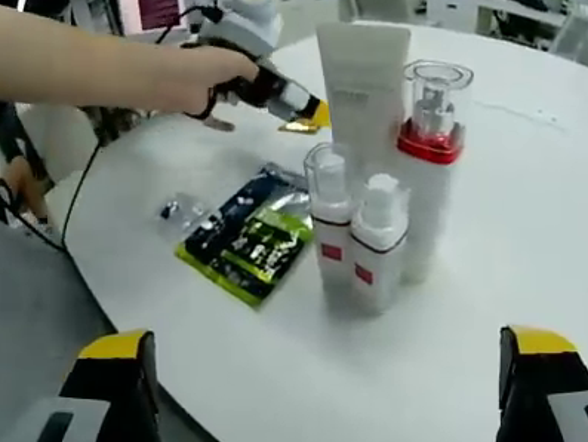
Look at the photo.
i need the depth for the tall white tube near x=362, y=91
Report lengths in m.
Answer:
0.175 metres, roughly.
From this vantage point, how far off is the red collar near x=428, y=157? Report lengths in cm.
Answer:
16.3 centimetres, roughly.
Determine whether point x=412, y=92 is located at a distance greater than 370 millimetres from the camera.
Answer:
no
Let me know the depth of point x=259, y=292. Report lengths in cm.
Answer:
It's 26.0 centimetres away.
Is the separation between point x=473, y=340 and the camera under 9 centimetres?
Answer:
no
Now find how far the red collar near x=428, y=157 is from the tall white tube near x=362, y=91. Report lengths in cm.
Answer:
It comes to 5.7 centimetres.
